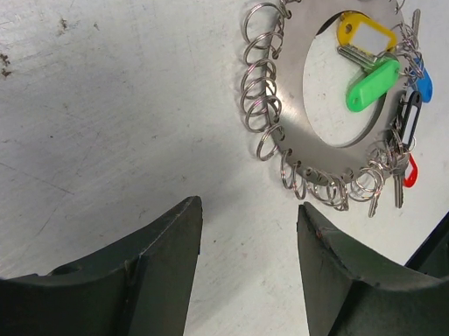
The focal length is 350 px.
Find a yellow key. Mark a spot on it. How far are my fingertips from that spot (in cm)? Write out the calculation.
Where the fingertips would meet: pixel (248, 207), depth ≈ 14.9 cm
Yellow key: pixel (360, 31), depth ≈ 22.6 cm
Forward = object depth − fingertip depth = 22.6 − 14.9 = 7.7 cm
Right of the fingertips ≈ 7.1 cm
Down from the fingertips ≈ -10.6 cm
Total distance = √(forward² + right² + down²) = √(7.7² + 7.1² + (-10.6)²) = 14.9 cm
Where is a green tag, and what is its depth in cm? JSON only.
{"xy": [375, 85], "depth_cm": 23.4}
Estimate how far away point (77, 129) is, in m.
0.134
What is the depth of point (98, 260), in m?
0.081
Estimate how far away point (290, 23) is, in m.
0.192
